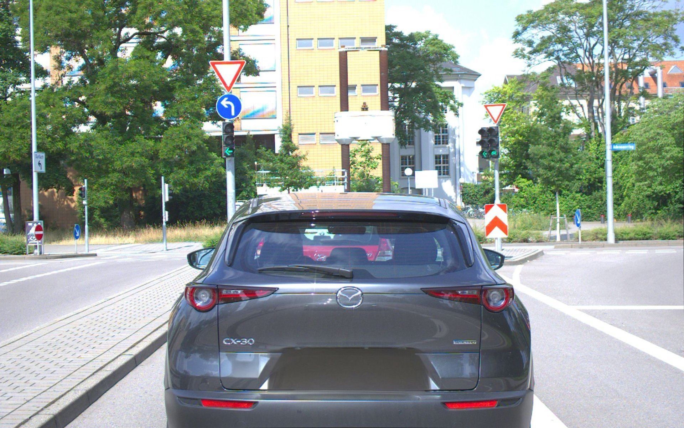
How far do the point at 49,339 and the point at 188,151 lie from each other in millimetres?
55152

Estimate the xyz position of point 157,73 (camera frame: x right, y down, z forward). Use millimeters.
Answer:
(-9771, -7223, 65381)

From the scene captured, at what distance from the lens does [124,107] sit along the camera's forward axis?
213 ft

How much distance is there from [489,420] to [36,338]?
767 centimetres

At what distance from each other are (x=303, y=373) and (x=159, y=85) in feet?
203

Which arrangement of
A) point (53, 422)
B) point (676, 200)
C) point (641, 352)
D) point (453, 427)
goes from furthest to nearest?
point (676, 200) > point (641, 352) > point (53, 422) > point (453, 427)

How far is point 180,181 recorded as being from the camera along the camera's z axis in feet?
221

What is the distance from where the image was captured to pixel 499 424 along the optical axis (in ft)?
17.6

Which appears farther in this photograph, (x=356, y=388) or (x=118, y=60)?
(x=118, y=60)

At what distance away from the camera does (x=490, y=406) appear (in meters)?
5.35

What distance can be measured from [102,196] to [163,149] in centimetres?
415

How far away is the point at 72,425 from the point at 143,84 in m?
58.8

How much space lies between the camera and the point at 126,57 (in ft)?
220

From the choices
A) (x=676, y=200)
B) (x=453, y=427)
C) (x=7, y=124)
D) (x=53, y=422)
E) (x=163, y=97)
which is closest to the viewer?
(x=453, y=427)

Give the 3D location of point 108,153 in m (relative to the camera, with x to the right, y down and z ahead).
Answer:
(-12.29, -2.95, 64.94)

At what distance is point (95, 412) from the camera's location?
28.4 feet

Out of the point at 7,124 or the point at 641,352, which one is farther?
the point at 7,124

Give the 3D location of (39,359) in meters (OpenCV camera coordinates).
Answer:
(-2.62, 1.30, 10.64)

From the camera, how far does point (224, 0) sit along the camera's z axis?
229 feet

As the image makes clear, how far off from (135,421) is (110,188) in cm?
5920

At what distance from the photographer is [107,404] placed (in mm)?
8935

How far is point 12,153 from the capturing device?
206 feet
